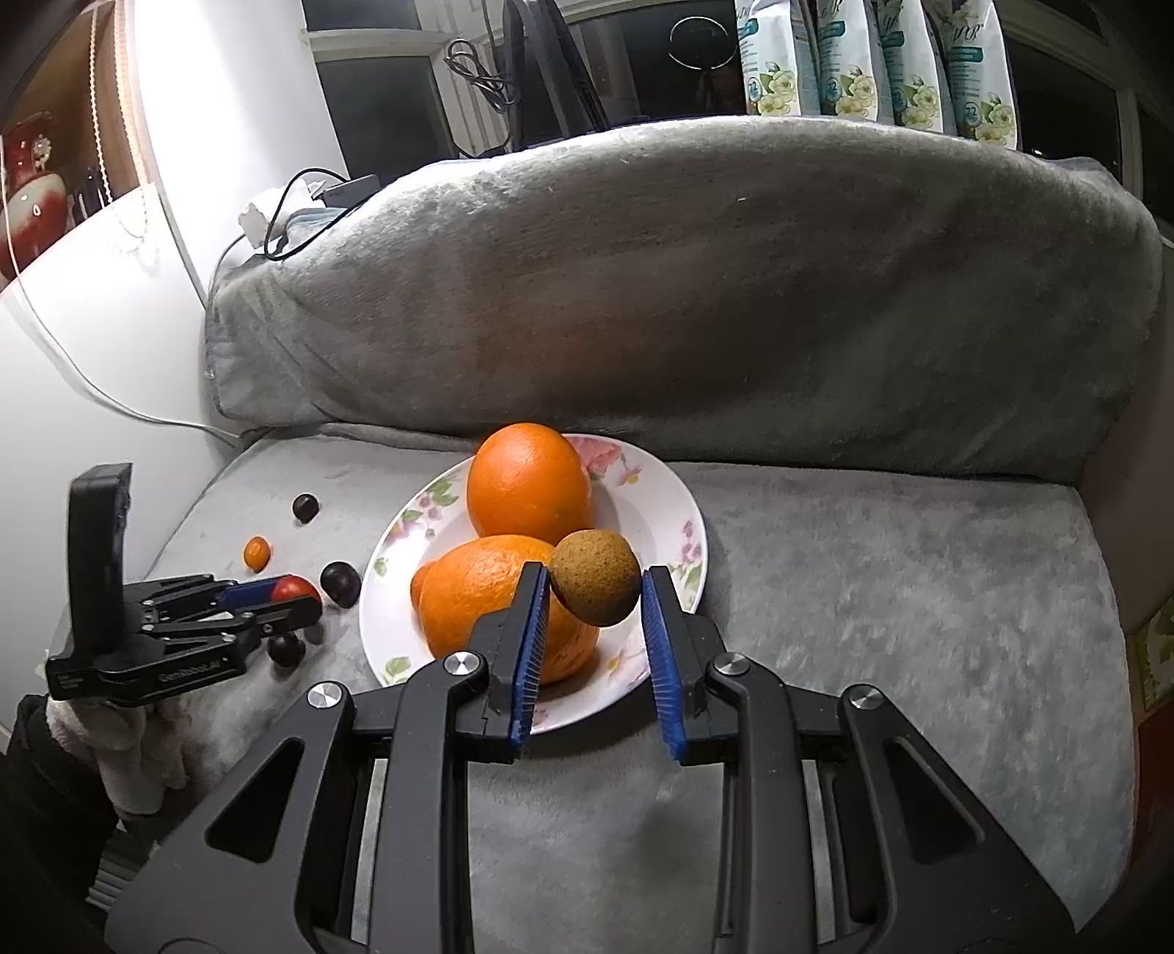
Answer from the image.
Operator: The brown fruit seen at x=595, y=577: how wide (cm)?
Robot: 2.3 cm
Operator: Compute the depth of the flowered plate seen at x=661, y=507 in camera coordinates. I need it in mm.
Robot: 225 mm
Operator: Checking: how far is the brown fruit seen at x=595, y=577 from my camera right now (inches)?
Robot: 4.4 in
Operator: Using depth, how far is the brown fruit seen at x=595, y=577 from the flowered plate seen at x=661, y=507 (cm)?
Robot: 11.8 cm
